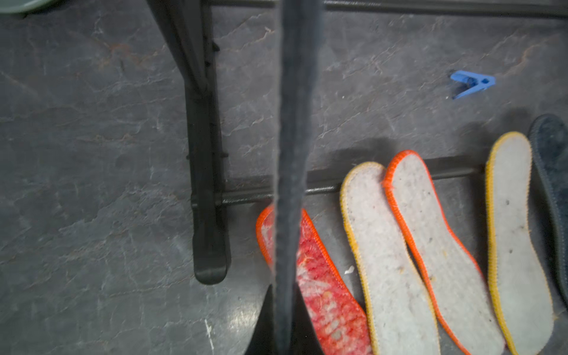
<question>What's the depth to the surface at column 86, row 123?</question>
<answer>7.1in.</answer>
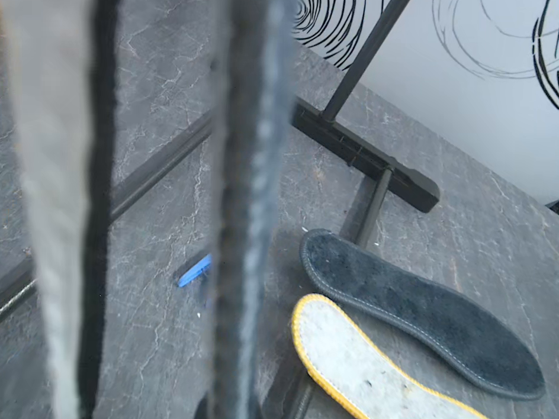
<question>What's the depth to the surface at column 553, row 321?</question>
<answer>19.0in.</answer>
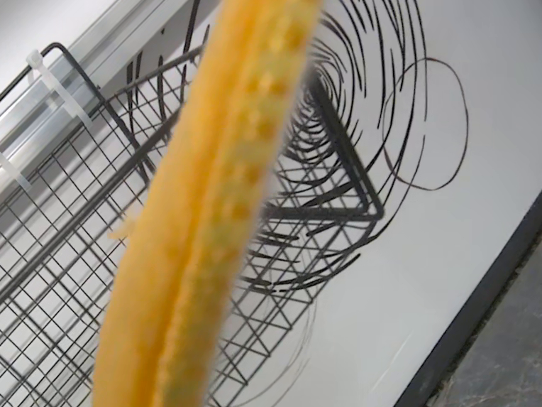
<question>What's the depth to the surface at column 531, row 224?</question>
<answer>23.1in.</answer>
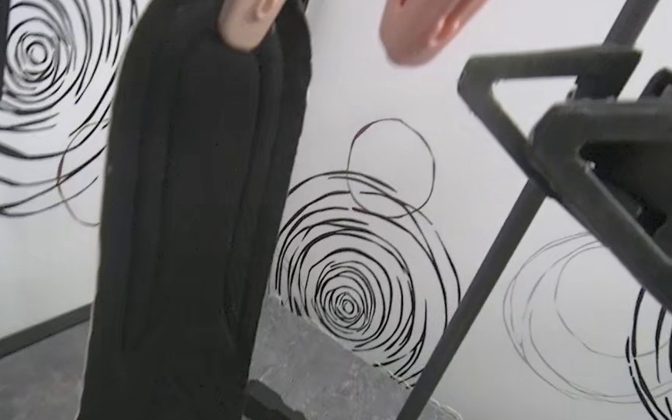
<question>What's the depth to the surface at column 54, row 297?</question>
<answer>21.6in.</answer>
